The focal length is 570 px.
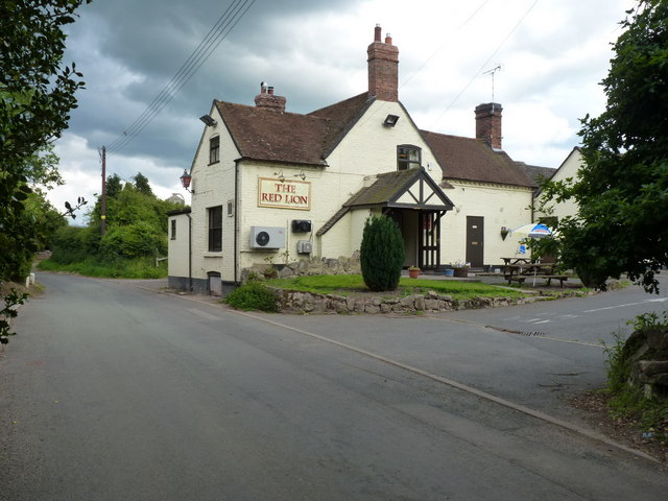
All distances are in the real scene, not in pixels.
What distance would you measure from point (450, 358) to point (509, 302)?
26.3 feet

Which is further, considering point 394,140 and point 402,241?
point 394,140

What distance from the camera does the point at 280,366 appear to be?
8.59 metres

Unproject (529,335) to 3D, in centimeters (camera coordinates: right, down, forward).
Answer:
(403, 175, 1166)

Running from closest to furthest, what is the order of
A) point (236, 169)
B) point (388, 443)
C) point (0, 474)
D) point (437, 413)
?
point (0, 474) < point (388, 443) < point (437, 413) < point (236, 169)

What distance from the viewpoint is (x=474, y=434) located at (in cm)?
556

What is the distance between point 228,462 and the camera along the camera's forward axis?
4.66m

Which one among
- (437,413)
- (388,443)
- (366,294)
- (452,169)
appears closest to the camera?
(388,443)

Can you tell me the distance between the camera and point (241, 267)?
818 inches

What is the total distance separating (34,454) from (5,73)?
10.3ft

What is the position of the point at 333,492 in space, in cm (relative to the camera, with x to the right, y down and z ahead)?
(0, 177, 414)

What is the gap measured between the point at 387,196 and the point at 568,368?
42.9ft

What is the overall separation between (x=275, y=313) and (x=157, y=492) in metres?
12.2

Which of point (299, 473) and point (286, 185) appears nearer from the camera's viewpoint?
point (299, 473)

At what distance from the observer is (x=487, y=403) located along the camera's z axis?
22.0ft

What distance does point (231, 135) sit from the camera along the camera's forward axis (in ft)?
70.5

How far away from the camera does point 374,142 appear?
23641 millimetres

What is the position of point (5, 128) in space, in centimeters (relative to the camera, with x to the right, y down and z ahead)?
(-223, -82, 384)

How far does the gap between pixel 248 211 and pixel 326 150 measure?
4232 mm

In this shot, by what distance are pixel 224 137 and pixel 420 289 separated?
10.4 meters

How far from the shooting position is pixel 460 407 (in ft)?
21.4

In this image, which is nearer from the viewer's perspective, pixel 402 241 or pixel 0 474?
pixel 0 474

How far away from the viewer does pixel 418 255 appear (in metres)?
24.6
